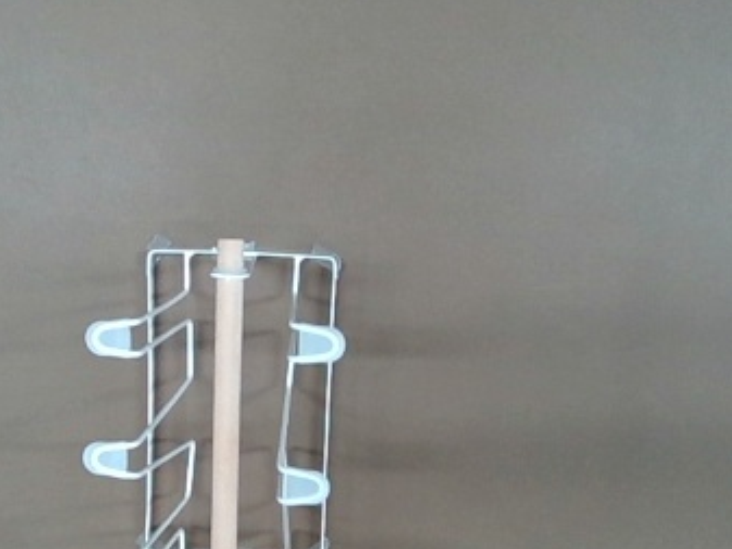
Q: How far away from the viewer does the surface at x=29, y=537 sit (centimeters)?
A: 59.2 centimeters
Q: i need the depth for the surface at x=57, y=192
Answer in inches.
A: 22.8 inches
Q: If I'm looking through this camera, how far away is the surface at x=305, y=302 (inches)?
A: 23.6 inches
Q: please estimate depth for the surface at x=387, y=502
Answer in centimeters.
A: 61.8 centimeters
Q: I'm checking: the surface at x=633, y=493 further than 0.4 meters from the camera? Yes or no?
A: Yes
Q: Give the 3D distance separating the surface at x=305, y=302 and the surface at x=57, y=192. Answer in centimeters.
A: 19.0 centimeters
